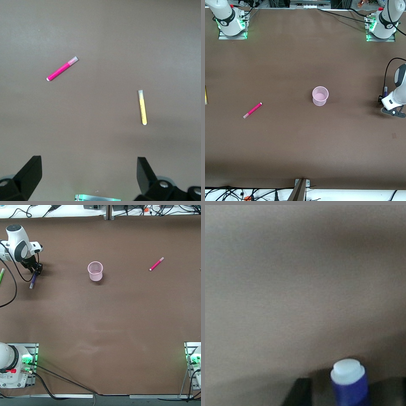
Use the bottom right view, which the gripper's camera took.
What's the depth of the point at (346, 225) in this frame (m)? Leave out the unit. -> 0.135
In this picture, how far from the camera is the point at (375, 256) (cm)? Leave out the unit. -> 13.7
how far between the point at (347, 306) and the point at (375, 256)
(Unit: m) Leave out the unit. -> 0.025
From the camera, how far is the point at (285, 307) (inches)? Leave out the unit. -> 6.0
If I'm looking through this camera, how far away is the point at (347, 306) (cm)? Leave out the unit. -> 14.7
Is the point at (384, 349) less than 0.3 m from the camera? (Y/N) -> Y
